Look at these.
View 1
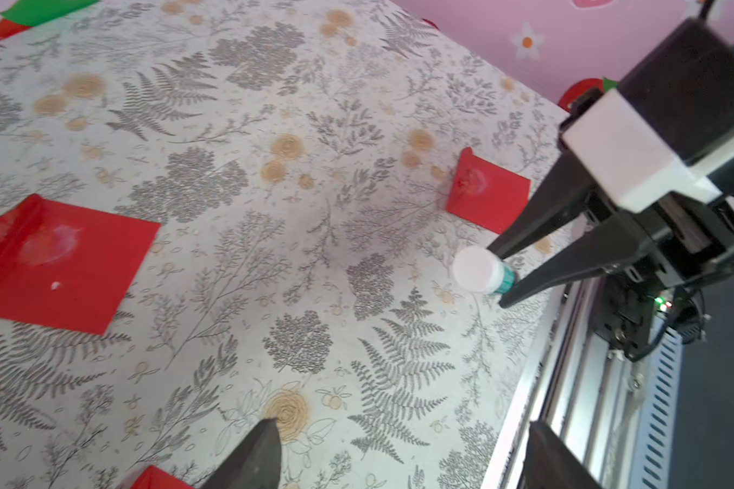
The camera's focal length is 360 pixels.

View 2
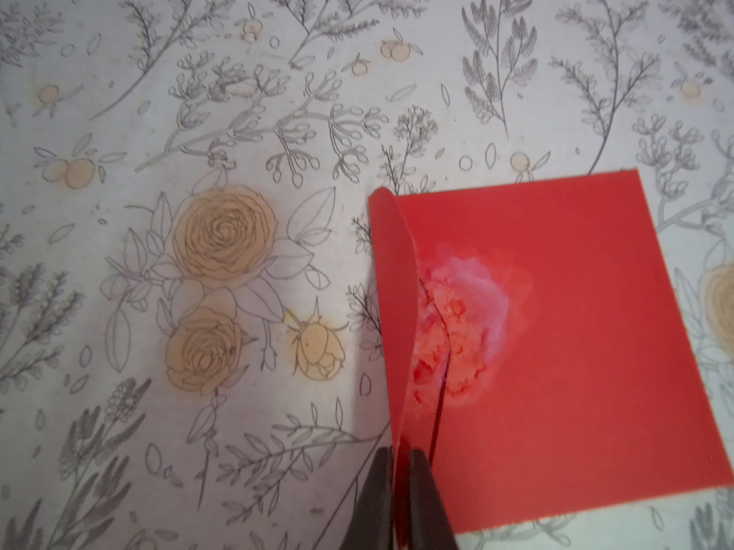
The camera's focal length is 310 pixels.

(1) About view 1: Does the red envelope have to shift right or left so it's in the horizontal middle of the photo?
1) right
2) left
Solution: 1
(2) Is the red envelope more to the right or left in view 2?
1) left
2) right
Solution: 2
